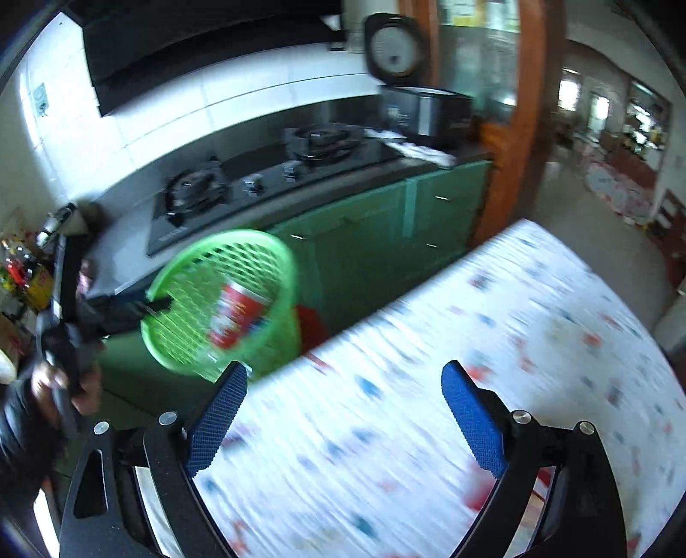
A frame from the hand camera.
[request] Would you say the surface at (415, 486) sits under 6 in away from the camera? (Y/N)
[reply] N
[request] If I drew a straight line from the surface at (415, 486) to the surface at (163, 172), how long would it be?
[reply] Looks like 42.9 in.
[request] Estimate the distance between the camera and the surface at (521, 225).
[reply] It's about 16.5 in away.
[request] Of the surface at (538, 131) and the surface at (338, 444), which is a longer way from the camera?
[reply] The surface at (538, 131) is farther.
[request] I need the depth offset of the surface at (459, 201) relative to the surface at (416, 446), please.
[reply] Roughly 24.2 in farther from the camera.
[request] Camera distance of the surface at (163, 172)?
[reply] It's about 28.7 in away.
